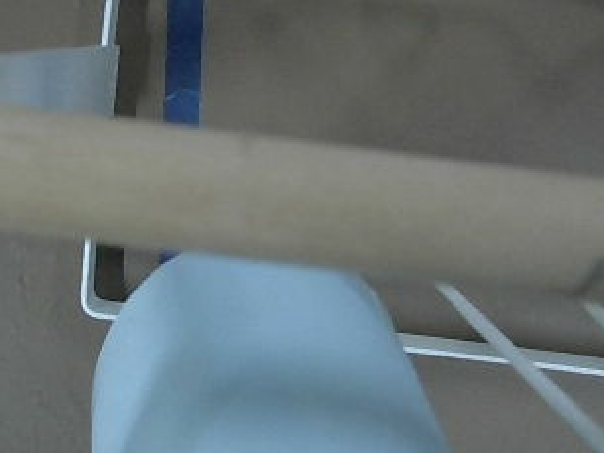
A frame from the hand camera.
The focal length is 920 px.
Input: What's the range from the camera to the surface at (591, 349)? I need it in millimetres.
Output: 280 millimetres
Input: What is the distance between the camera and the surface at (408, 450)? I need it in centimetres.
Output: 14.1 centimetres
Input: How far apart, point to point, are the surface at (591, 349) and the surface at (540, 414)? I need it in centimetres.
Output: 2.5 centimetres
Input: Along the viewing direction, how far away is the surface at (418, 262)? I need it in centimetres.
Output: 9.3 centimetres
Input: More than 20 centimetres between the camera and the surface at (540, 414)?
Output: yes
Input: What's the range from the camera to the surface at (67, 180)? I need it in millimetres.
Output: 87 millimetres
